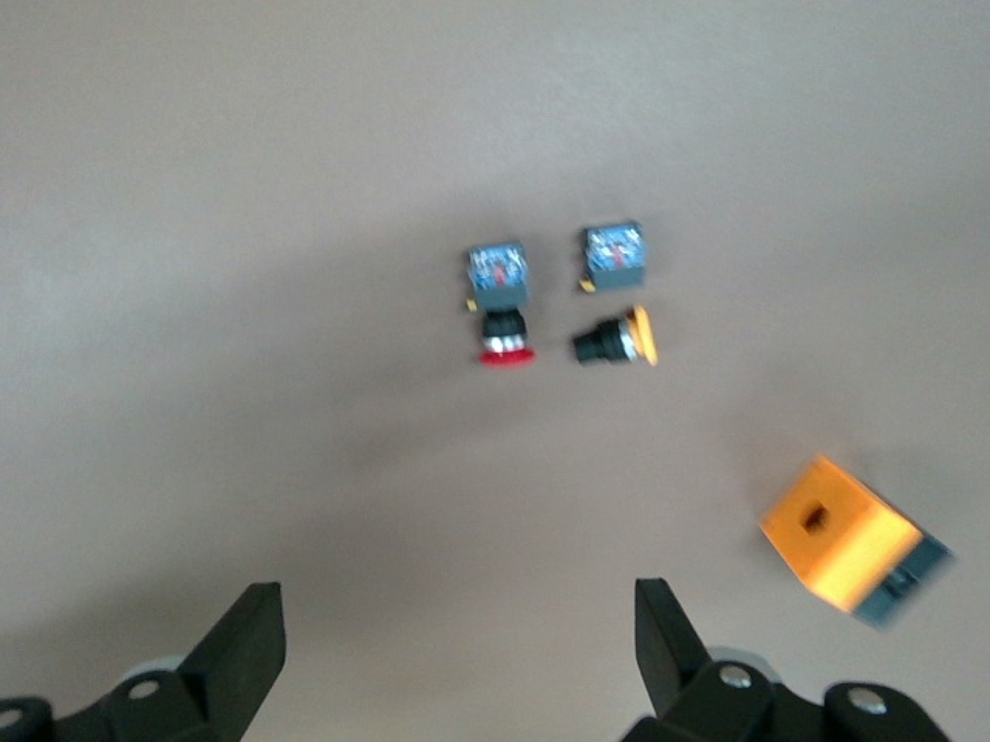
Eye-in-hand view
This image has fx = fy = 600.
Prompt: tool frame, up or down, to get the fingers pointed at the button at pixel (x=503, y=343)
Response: You'd move up.

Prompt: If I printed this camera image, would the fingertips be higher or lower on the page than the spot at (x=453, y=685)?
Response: In the camera image, the fingertips appear higher than the spot at (x=453, y=685).

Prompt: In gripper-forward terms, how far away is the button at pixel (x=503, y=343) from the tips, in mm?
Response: Around 228 mm to go.

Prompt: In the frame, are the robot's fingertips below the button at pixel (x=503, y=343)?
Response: Yes.

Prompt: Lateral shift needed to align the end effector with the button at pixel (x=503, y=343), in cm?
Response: From here, 1.6 cm to the right.

